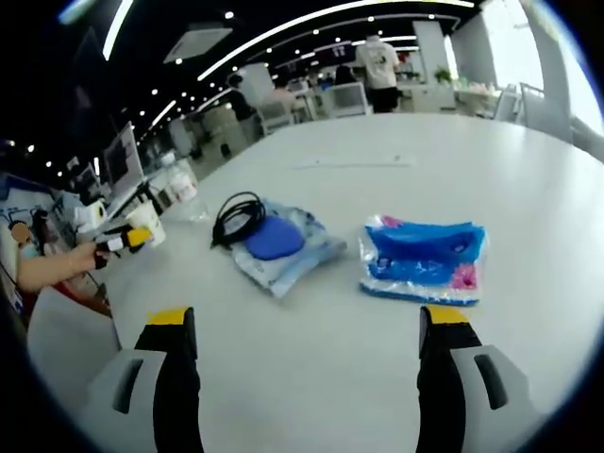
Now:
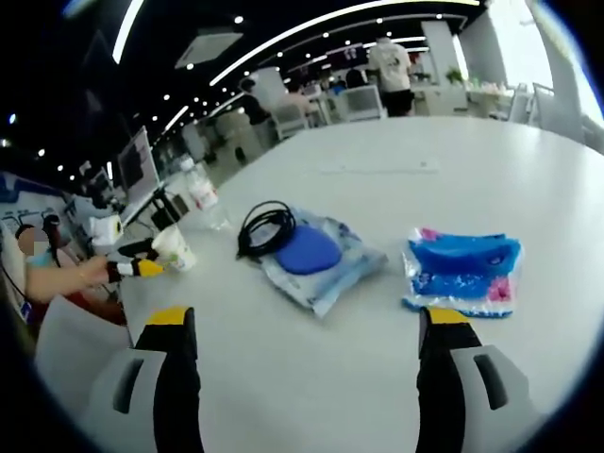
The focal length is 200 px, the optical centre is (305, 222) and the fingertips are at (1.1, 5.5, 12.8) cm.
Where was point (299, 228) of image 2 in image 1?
[268, 218]
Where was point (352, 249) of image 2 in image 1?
[314, 236]
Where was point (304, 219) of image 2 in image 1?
[274, 210]
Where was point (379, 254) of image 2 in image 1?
[339, 241]
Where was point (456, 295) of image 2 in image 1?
[415, 281]
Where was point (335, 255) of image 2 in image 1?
[298, 241]
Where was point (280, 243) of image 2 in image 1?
[250, 232]
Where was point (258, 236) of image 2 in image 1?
[230, 225]
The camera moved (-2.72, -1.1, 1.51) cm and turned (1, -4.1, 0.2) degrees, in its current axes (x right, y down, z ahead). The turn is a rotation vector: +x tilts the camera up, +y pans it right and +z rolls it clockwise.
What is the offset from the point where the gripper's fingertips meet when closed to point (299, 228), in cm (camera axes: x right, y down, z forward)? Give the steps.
Match in image 1: (268, 218)
Lens distortion: small
Without the rotation = (268, 218) rotated by (-1, 4.1, -0.2) degrees = (283, 222)
Disparity in x = 283 - 299 = -16 px
Pixels from centre = 283 - 305 = -22 px
Depth = (focal length · move right - pixels from centre · move ahead) / disparity = (200 · (-2.72) - (-22) · 1.51) / (-16) = (-544 - (-33.22)) / (-16) = -510.78 / (-16) = 31.9 cm
Right of the camera = (x - centre x) · depth / focal length = (299 - 305) · 31.9 / 200 = -1.0 cm
Down from the camera = (y - centre y) · depth / focal length = (228 - 222) · 31.9 / 200 = 1.0 cm
Offset = (right, down, depth) - fingertips = (-1.0, 1.0, 31.9) - (1.1, 5.5, 12.8) = (-2.1, -4.5, 19.1) cm
Between the fingers? no
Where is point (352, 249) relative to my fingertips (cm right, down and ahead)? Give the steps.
Match in image 1: (314, 236)
Lens distortion: too large to triangulate
Depth by eye ≈ 24.3 cm
Right of the camera = (x - centre x) · depth / focal length = (352 - 305) · 24.3 / 200 = 5.7 cm
Down from the camera = (y - centre y) · depth / focal length = (249 - 222) · 24.3 / 200 = 3.3 cm
Offset = (right, down, depth) - fingertips = (5.7, 3.3, 24.3) - (1.1, 5.5, 12.8) = (4.6, -2.2, 11.5) cm
Between the fingers? no
